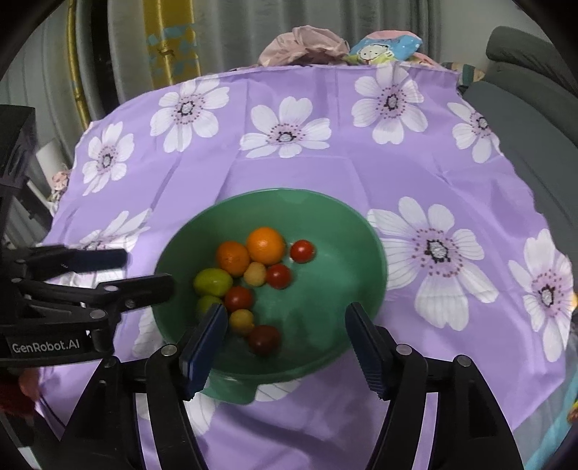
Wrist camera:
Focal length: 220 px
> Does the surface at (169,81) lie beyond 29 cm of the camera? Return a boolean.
True
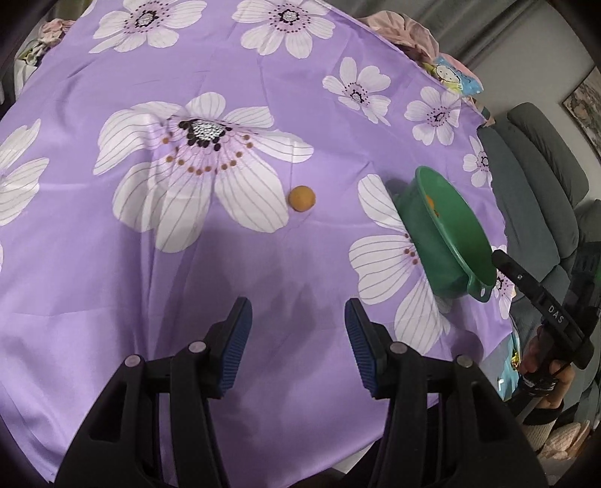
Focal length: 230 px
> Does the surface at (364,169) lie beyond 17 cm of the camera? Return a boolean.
True
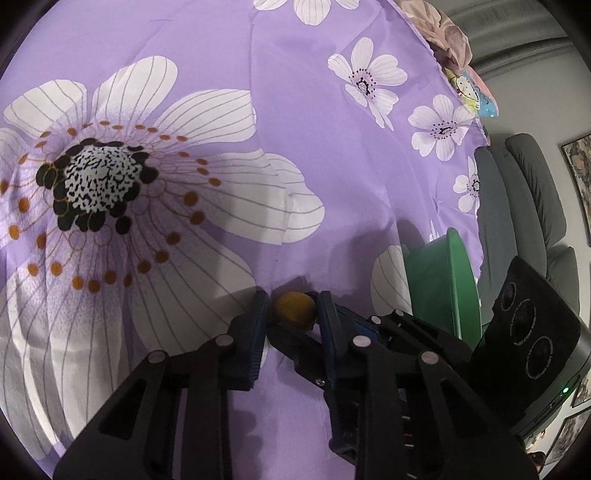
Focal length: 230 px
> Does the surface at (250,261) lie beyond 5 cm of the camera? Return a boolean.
True
